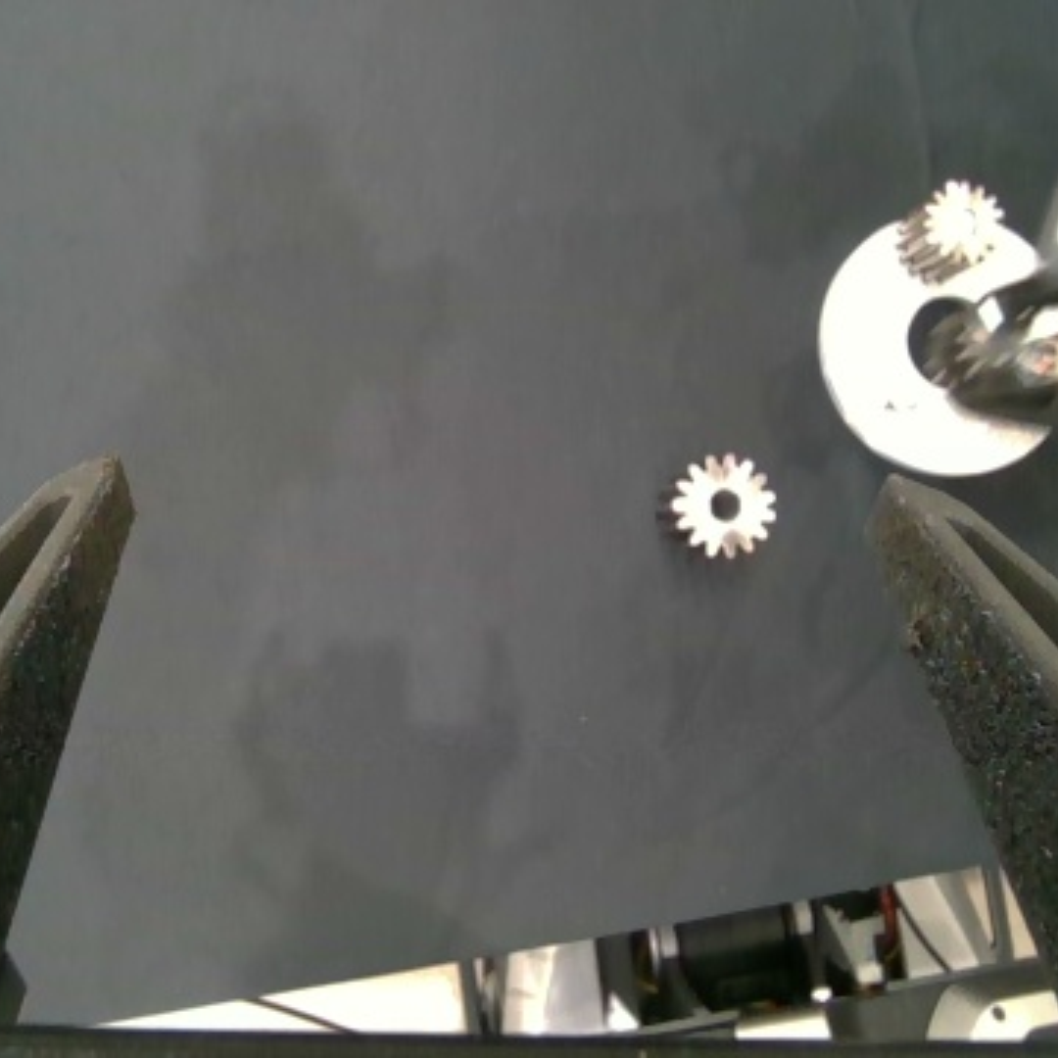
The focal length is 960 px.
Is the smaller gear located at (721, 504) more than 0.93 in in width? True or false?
true

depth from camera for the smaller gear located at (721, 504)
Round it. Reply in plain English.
Looking through the camera, the smaller gear located at (721, 504) is about 18 in away.

